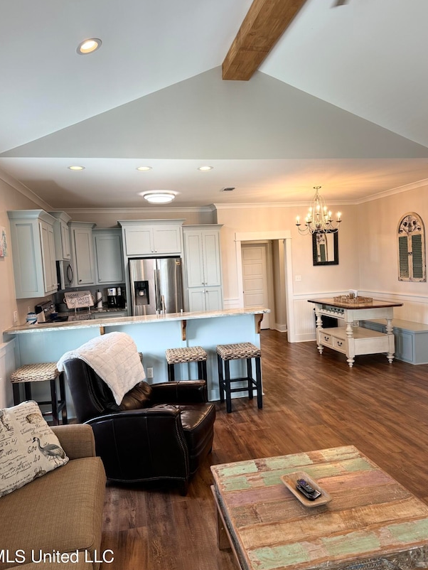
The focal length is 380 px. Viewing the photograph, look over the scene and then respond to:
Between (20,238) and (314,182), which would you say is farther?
(314,182)

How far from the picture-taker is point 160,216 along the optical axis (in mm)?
6811

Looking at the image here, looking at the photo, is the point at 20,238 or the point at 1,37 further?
the point at 20,238

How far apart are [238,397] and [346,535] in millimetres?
2936

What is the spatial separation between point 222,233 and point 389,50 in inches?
160

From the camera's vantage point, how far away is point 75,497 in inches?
69.1

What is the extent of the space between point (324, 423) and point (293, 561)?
232 centimetres

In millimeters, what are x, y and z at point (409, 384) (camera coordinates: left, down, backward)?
(-2283, 1163, -4460)

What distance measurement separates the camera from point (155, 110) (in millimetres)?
3620

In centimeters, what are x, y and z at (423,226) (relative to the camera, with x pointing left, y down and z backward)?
(-306, -86, -556)

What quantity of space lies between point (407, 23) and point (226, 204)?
4142mm

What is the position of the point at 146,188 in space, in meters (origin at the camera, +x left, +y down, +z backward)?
(0.88, -1.27, -5.02)

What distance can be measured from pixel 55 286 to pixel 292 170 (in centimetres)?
327

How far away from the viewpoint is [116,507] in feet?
8.00

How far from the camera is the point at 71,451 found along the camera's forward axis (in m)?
2.13

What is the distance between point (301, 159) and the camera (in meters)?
3.98

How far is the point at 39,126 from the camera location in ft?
10.4

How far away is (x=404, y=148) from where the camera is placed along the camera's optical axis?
4118 mm

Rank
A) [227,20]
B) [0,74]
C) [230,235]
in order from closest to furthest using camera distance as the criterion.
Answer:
[0,74] < [227,20] < [230,235]

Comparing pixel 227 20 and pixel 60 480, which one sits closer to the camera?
pixel 60 480

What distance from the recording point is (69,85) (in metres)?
2.78

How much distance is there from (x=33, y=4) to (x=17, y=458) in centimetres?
225

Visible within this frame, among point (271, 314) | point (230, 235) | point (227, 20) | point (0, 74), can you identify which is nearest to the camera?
point (0, 74)
